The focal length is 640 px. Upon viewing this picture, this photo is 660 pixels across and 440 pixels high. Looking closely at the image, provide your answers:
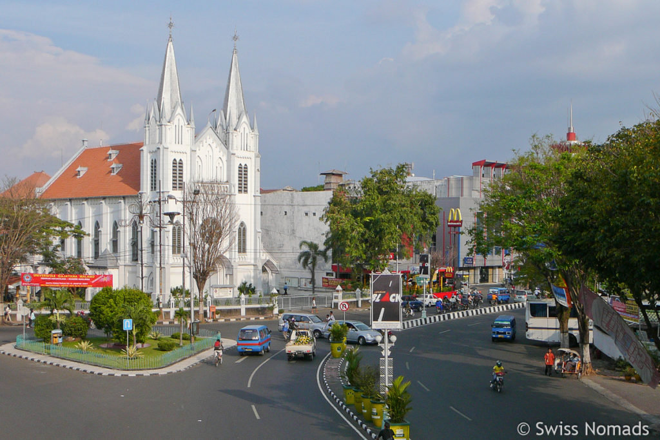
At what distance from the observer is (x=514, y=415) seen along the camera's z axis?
18484 mm

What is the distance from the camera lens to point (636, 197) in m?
15.2

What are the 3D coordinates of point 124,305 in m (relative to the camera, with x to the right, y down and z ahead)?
(-9.83, 4.06, 30.64)

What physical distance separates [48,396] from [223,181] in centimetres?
4508

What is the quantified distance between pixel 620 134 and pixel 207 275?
34092mm

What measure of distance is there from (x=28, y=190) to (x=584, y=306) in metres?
44.1

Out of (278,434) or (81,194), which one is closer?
(278,434)

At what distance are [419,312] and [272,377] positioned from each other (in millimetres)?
30225

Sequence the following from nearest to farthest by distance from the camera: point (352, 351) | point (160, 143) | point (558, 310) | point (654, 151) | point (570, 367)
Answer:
1. point (654, 151)
2. point (352, 351)
3. point (570, 367)
4. point (558, 310)
5. point (160, 143)

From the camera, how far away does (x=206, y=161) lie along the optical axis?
64.6m

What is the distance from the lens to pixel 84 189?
68062 millimetres

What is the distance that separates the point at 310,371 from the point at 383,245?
93.3 ft

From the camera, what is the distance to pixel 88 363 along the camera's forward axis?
1092 inches

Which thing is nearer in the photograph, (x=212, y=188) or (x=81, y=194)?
(x=212, y=188)

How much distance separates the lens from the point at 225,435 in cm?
1603

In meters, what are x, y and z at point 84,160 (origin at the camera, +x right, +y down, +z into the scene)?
(-27.97, -6.82, 73.00)

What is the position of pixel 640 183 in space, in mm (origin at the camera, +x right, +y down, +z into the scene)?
(7347, -870, 15195)

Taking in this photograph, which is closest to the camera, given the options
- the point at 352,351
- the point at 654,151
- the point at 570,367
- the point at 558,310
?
the point at 654,151

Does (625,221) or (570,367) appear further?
(570,367)

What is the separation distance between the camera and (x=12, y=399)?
66.0ft

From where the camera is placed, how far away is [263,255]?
67625 mm

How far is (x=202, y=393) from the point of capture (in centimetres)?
2141

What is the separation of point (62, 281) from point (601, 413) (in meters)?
37.2
